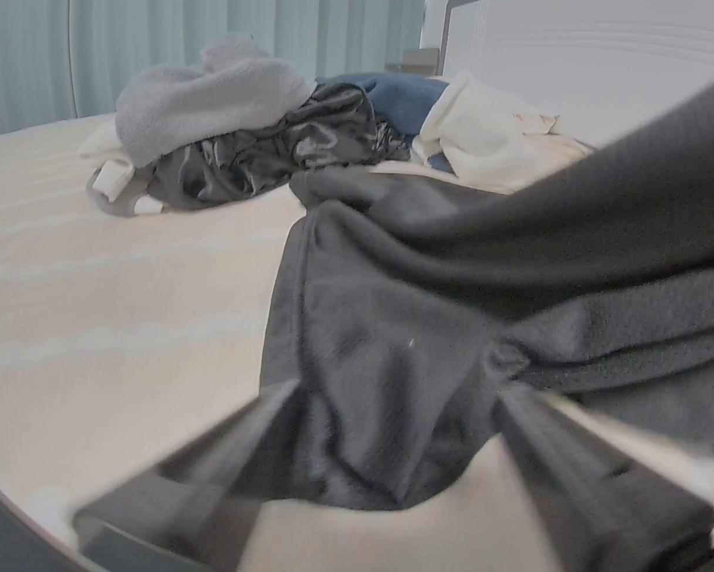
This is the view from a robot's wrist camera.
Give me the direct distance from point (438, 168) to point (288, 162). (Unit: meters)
0.177m
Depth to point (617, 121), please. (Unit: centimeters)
40.6cm from the camera.
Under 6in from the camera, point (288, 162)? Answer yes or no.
No.
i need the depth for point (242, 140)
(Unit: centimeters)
Depth: 23.4cm.
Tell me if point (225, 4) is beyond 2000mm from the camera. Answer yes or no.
No.
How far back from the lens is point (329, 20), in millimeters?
Depth: 1062mm.
